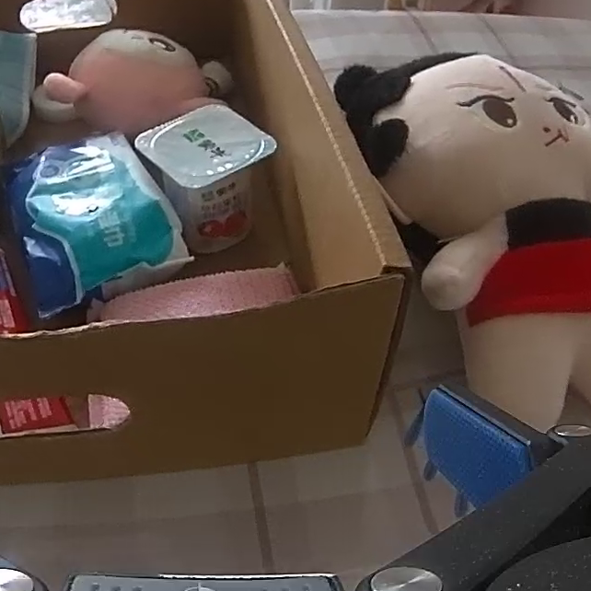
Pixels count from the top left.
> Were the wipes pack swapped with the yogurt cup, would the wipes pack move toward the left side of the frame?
no
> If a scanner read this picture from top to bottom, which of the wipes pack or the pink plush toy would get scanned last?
the wipes pack
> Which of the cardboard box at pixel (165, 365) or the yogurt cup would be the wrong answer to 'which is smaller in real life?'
the cardboard box
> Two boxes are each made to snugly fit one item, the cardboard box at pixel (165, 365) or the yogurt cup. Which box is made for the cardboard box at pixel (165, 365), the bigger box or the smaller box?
the bigger box
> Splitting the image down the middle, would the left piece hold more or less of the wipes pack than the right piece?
more
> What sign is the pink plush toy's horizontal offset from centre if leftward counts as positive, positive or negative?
positive
